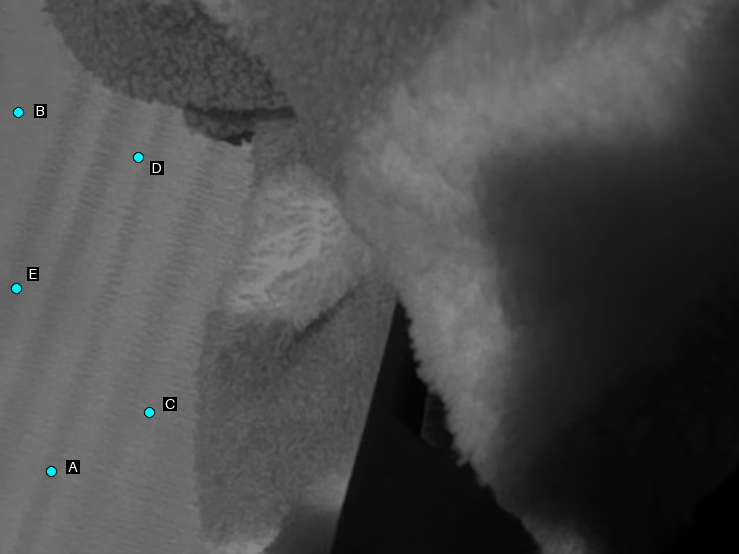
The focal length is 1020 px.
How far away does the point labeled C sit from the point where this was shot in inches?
The point labeled C appears at a camera distance of 6.5 inches.
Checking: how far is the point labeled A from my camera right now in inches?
In camera coordinates, the point labeled A has a depth of 6.8 inches.
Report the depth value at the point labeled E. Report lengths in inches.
Judging by eye, the point labeled E is 6.8 inches from the camera.
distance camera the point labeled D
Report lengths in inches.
In camera coordinates, the point labeled D has a depth of 6.5 inches.
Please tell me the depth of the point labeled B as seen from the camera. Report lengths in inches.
The depth of the point labeled B is 6.8 inches.
